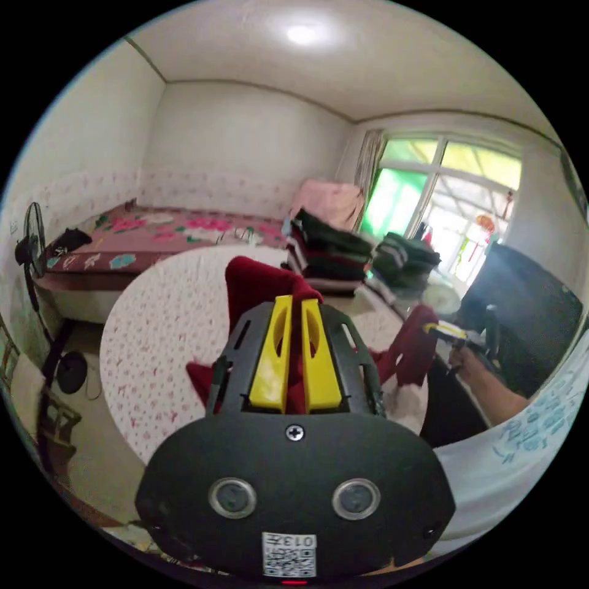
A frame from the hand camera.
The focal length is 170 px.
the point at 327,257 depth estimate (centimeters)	70.2
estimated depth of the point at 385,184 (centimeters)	190.8
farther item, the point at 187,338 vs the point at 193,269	point at 193,269
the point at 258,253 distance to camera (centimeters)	108.6
